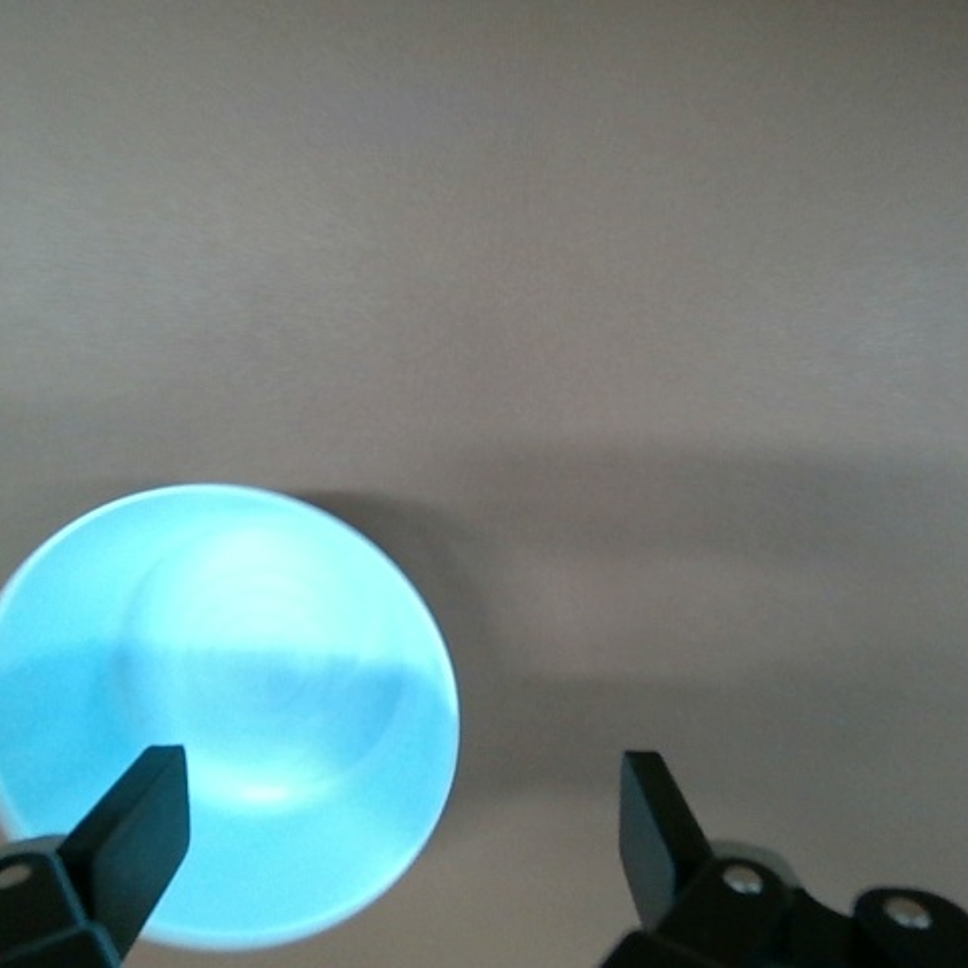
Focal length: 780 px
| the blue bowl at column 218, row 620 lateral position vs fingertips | left 2 in |
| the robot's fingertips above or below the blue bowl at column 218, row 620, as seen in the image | below |
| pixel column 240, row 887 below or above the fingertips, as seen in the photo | below |
